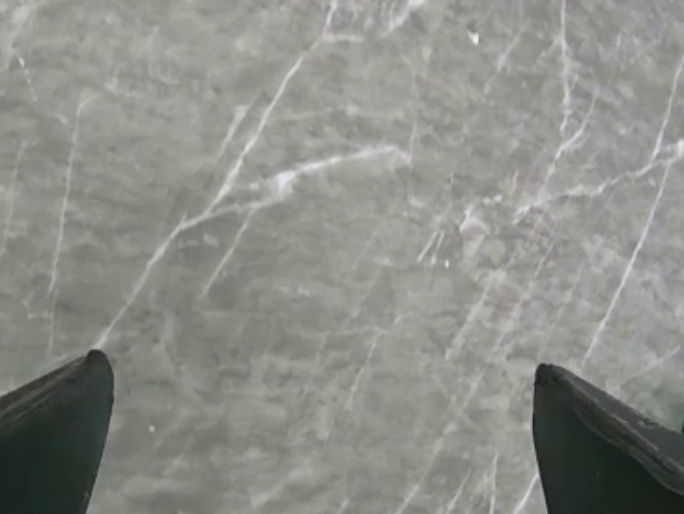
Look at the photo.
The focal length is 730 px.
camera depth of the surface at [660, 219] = 58.9 centimetres
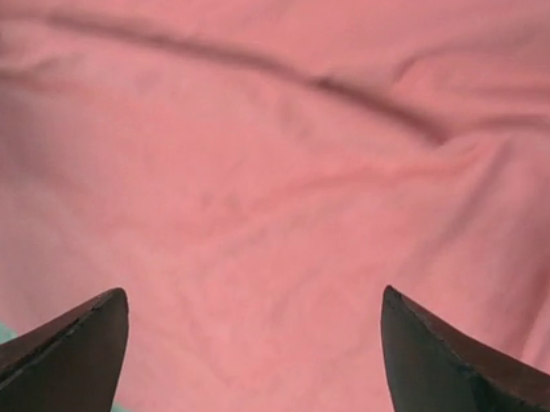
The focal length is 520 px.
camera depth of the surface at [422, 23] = 23.5 centimetres
